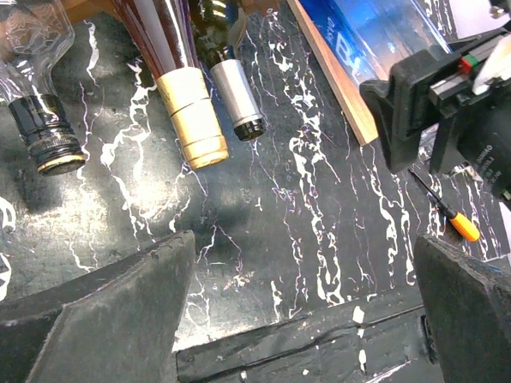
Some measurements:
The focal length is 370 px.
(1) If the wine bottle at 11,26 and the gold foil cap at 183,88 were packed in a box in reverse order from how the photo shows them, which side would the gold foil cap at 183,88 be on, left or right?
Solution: Left
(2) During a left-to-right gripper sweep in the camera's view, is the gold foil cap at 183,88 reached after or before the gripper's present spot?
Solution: Before
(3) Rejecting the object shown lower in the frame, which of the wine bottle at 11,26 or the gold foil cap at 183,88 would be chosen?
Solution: The wine bottle
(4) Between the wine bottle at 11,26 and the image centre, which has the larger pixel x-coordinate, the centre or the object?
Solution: The centre
